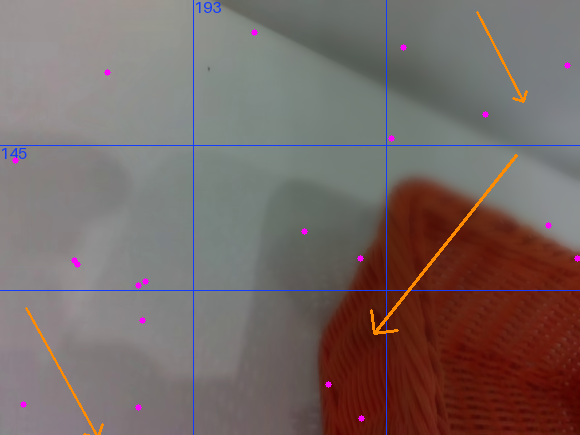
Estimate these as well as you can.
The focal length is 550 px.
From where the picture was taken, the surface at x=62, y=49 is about 30 centimetres away.
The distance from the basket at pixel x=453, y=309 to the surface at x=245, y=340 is 12 centimetres.
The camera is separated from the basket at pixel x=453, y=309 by 31 centimetres.
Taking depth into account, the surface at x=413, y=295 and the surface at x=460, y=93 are 28 centimetres apart.
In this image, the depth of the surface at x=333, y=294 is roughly 32 centimetres.
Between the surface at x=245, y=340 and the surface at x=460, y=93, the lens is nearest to the surface at x=245, y=340.
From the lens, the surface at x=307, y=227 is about 33 centimetres away.
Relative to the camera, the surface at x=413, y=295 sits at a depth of 21 centimetres.
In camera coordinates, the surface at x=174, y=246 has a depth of 28 centimetres.
